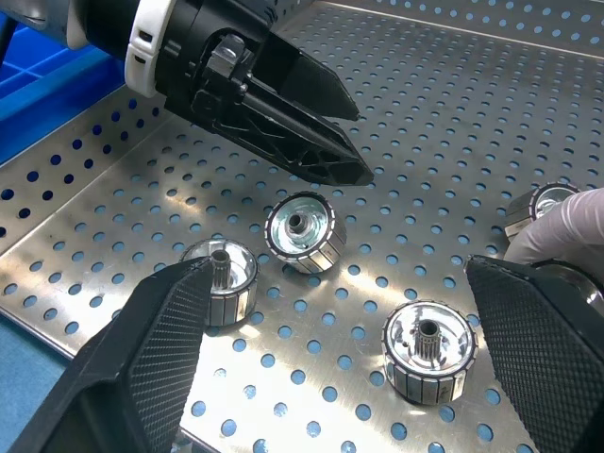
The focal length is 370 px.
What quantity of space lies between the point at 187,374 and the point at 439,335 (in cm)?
10.9

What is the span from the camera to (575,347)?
0.062 metres

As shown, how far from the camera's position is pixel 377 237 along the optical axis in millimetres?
221

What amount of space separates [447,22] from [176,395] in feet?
1.457

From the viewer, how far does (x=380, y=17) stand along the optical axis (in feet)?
1.356

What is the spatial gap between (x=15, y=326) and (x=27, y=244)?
0.159ft

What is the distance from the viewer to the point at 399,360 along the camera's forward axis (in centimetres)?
15.1

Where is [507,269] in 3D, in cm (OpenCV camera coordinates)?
(4.9, 1.0, 8.5)

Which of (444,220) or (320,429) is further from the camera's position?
(444,220)

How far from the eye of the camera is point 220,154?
0.268 meters

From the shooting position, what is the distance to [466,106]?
0.992 feet

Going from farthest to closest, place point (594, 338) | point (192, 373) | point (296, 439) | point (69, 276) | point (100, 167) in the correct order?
1. point (100, 167)
2. point (69, 276)
3. point (296, 439)
4. point (192, 373)
5. point (594, 338)

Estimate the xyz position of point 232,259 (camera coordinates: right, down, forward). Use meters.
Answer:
(-0.030, 0.016, 0.179)

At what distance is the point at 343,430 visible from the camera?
15.8 centimetres

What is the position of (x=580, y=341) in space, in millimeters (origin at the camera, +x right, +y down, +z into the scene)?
(48, 19, 62)

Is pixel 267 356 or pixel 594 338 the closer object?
pixel 594 338

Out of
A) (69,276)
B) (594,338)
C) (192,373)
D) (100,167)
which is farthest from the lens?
(100,167)

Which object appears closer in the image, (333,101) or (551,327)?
(551,327)

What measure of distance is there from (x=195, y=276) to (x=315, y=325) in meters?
0.114

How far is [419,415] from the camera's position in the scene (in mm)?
161

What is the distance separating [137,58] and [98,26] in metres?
0.024

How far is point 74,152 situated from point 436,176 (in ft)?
0.769

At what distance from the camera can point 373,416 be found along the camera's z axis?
16.1 cm
